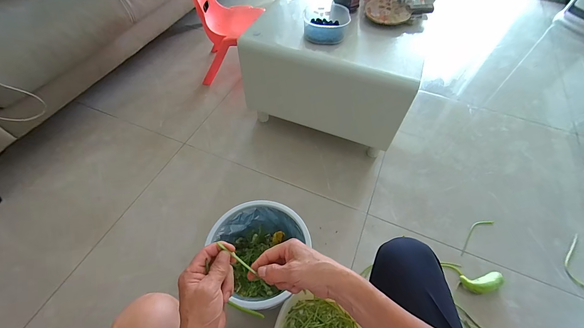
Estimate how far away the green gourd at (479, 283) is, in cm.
79.6
